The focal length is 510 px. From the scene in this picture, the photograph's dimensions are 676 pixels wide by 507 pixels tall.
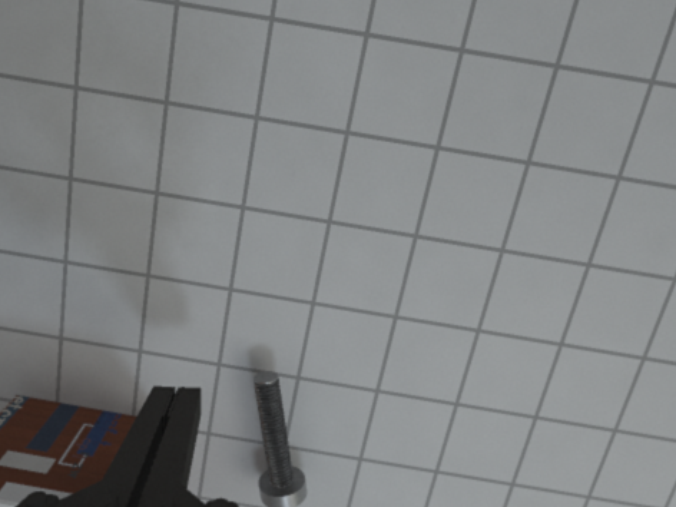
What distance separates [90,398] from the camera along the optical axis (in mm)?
196

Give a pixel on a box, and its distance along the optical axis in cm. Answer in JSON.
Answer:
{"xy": [17, 469], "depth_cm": 15.5}

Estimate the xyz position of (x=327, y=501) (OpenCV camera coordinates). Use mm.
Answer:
(-6, 106, 219)

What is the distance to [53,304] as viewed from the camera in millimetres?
185

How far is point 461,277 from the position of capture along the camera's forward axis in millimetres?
200

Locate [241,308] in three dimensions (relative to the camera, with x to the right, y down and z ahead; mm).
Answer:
(-38, 21, 194)

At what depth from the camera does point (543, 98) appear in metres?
0.187

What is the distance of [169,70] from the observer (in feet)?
0.558

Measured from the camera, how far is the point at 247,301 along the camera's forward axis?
0.193m

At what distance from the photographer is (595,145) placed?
0.193 m

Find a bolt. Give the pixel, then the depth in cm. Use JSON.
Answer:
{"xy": [279, 476], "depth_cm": 19.7}

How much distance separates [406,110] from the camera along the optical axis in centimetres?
18.3
